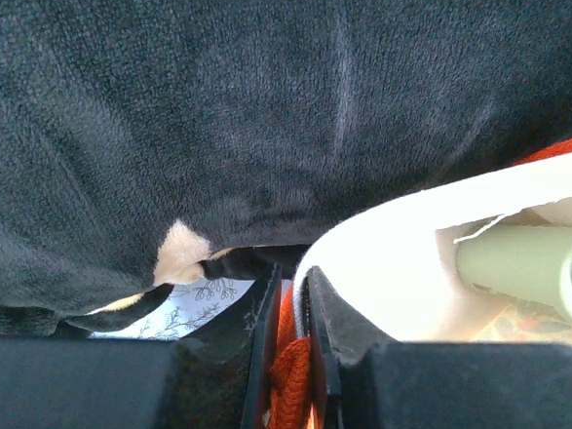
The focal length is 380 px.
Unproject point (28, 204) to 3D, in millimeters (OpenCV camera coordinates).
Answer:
(-80, -3, 119)

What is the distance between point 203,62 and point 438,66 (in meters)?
0.077

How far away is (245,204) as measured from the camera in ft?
0.485

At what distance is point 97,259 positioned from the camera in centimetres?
14.4

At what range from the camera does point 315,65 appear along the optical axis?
4.53 inches

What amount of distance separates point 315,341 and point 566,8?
139 millimetres

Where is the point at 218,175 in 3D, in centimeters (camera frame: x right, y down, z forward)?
(-2.3, -1.4, 13.2)

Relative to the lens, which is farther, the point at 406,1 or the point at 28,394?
the point at 406,1

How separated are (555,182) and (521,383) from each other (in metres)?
0.122

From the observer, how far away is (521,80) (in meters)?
0.140

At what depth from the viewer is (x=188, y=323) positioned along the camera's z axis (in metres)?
0.312

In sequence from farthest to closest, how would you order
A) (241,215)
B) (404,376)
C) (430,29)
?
(241,215) → (430,29) → (404,376)

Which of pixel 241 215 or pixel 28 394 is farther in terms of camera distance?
pixel 241 215

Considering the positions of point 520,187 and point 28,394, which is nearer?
point 28,394

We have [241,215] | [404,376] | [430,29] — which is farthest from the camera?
[241,215]

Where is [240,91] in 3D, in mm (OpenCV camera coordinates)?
(-14, -37, 114)

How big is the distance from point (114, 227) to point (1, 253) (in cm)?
4.0

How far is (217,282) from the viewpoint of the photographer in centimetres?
31.1

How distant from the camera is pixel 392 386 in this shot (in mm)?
30

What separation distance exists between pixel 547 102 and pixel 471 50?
0.055 metres

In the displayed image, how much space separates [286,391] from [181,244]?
0.083 metres

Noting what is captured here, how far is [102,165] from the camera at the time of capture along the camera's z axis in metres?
0.118

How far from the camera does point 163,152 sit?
4.72 inches
